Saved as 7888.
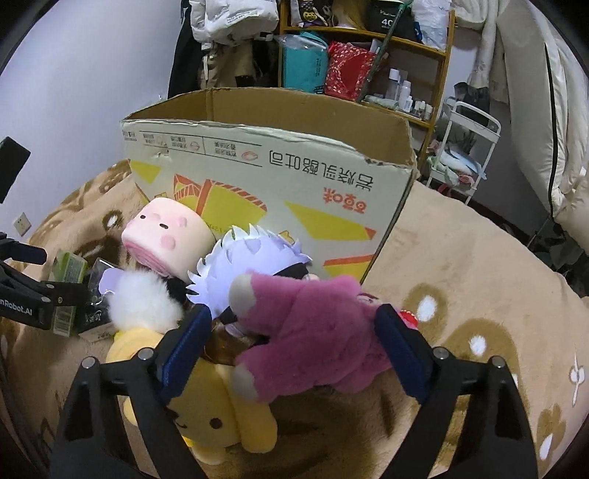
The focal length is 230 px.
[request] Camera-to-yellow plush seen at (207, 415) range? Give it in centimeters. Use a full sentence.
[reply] From the viewpoint of this photo, the yellow plush seen at (207, 415) is 8.5 centimeters away.
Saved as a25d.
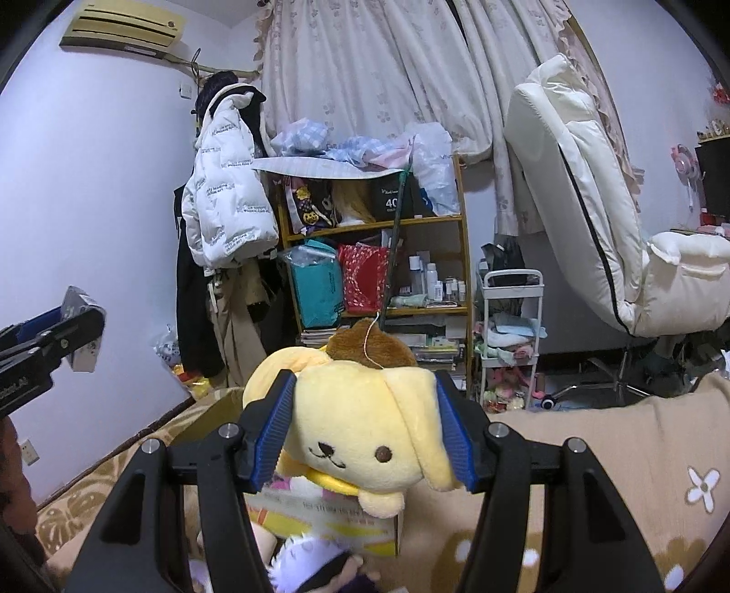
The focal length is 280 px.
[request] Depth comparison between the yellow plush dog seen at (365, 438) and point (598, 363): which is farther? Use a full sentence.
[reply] Between the yellow plush dog seen at (365, 438) and point (598, 363), the one lying at greater depth is point (598, 363).
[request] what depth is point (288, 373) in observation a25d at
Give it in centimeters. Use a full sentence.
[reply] In camera coordinates, point (288, 373) in observation a25d has a depth of 10.9 centimeters.
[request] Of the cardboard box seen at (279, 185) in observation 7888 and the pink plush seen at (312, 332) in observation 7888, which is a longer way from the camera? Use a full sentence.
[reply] Comparing the cardboard box seen at (279, 185) in observation 7888 with the pink plush seen at (312, 332) in observation 7888, the object at greater depth is the cardboard box.
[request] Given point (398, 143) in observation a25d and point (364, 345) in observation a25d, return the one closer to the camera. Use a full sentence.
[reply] Looking at point (398, 143) in observation a25d and point (364, 345) in observation a25d, what sits nearer the lens is point (364, 345) in observation a25d.
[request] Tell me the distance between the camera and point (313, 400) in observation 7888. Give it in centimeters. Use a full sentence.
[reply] Point (313, 400) in observation 7888 sits 12.3 centimeters from the camera.
